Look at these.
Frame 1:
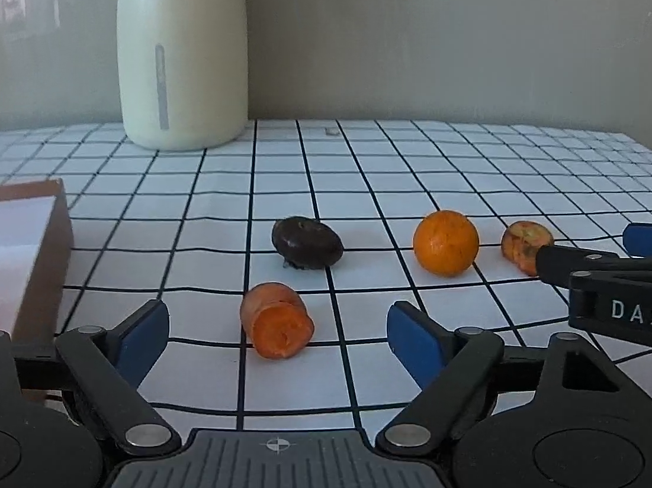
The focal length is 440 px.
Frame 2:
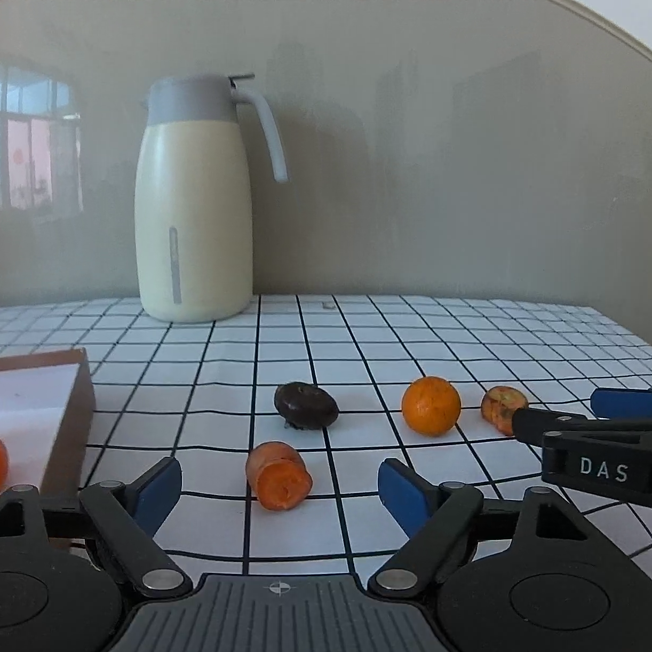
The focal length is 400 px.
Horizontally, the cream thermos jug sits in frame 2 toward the left.
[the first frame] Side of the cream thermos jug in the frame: left.
